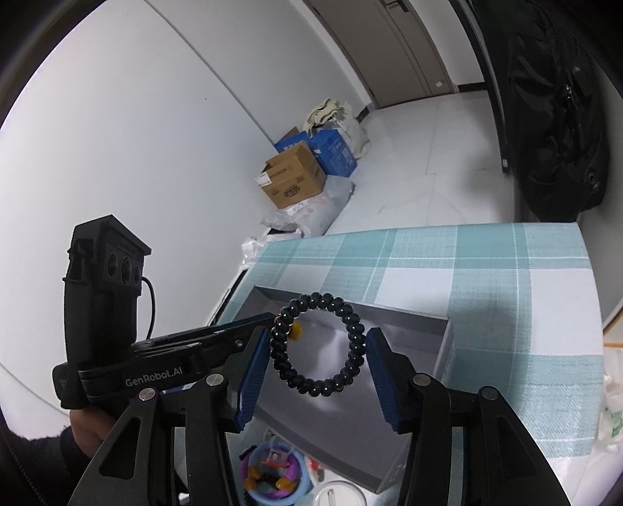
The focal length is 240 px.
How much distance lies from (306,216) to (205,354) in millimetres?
982

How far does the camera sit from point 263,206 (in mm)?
1216

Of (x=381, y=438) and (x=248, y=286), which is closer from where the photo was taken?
(x=381, y=438)

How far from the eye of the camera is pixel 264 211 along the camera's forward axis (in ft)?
4.024

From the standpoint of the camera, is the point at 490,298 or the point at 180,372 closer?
the point at 180,372

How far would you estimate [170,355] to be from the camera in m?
0.094

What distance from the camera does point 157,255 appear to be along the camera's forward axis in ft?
2.724

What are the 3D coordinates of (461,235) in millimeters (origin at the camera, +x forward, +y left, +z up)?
(209, -143, 35)

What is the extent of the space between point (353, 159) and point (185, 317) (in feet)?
4.153

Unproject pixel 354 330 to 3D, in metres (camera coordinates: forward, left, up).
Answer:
(0.119, -0.018, -0.031)

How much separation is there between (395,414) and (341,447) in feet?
0.387

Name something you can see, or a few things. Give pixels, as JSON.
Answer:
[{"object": "round clear lid", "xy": [337, 496]}, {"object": "black beaded bracelet", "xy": [352, 331]}]

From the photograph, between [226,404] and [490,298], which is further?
[490,298]

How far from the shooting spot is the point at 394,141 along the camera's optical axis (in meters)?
1.362

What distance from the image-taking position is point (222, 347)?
0.405 ft

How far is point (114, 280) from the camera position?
0.388ft

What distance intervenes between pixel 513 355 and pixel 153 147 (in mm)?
1195

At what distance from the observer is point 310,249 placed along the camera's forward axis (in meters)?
0.330
